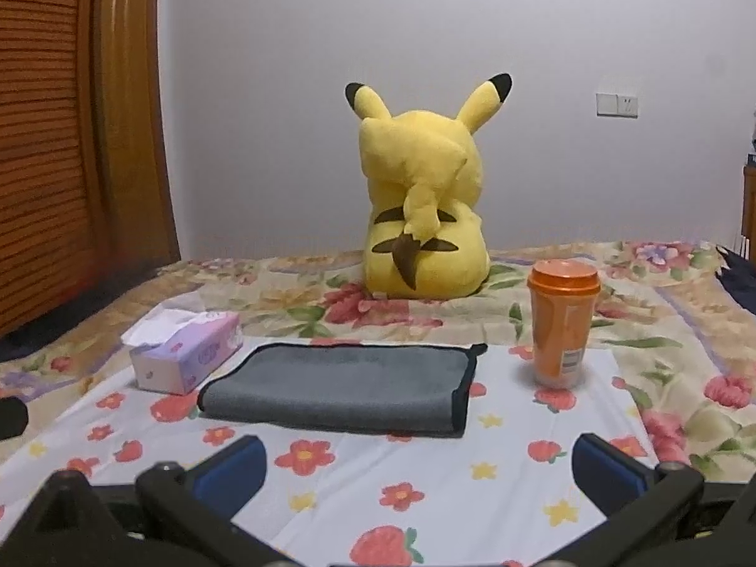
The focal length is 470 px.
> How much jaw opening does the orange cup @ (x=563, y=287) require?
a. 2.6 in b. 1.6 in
a
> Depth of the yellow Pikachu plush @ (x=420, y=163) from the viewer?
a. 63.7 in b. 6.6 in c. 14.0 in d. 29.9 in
d
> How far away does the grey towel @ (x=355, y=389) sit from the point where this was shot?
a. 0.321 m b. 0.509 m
b
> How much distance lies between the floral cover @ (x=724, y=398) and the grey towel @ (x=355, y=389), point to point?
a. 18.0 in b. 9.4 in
a
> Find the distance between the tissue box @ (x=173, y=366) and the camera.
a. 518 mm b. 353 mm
a
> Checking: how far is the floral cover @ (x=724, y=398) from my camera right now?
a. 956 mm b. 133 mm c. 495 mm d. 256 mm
c
